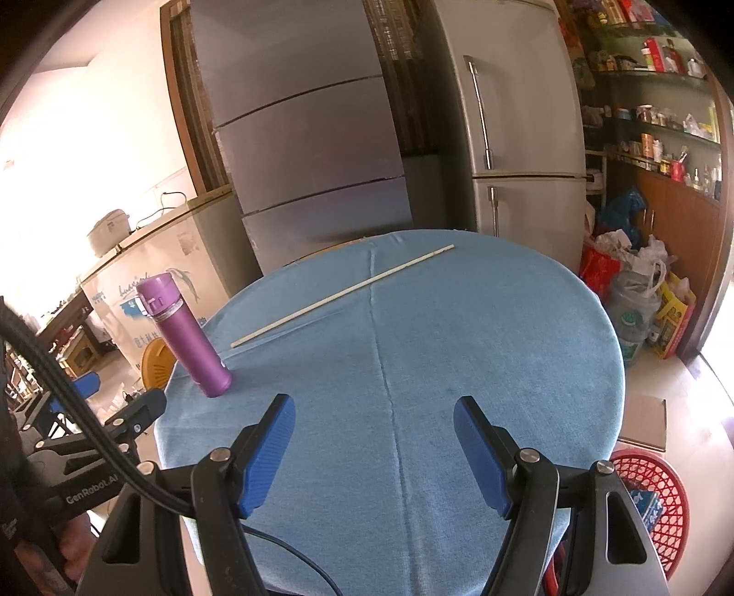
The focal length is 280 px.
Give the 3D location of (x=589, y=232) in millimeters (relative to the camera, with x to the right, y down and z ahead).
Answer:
(1020, -423, 981)

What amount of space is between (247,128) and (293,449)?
35.23 inches

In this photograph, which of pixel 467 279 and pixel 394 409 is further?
pixel 467 279

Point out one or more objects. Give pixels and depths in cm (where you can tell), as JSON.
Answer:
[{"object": "blue tablecloth", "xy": [459, 367], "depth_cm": 37.0}, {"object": "upright purple flask", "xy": [186, 333], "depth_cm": 35.4}, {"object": "red basket", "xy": [652, 495]}]

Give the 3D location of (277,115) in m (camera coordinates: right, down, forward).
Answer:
(-0.289, -0.634, 0.653)

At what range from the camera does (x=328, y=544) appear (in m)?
0.213

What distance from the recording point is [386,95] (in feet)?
2.081

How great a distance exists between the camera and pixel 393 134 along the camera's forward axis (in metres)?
0.714

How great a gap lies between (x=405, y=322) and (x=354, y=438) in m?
0.224

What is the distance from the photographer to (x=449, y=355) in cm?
39.1

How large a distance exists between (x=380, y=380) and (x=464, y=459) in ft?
0.529

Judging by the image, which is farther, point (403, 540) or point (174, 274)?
point (174, 274)

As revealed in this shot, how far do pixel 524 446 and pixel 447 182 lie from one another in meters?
1.354

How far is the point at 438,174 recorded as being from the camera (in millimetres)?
1378

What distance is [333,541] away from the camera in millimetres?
216

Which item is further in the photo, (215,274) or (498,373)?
(215,274)

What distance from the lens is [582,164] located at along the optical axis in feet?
2.403

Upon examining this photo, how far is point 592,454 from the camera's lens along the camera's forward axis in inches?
8.43
